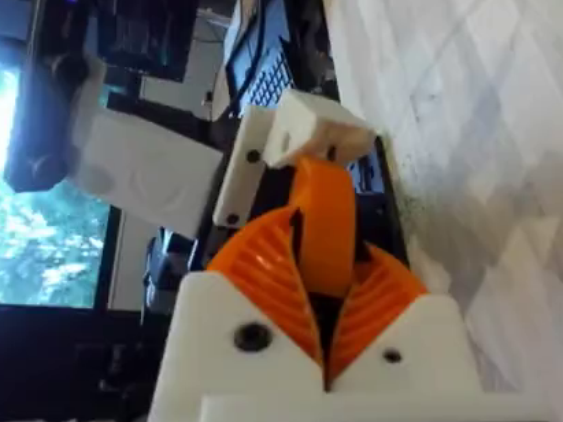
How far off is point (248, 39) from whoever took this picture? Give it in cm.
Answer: Point (248, 39) sits about 99.6 cm away.
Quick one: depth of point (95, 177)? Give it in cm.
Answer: Close to 31.5 cm.
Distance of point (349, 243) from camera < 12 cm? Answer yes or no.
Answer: no
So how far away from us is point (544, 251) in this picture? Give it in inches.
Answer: About 11.7 in from the camera.
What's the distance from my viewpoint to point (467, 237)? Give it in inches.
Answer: 14.5 in or so.
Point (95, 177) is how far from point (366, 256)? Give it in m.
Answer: Somewhere around 0.202 m.
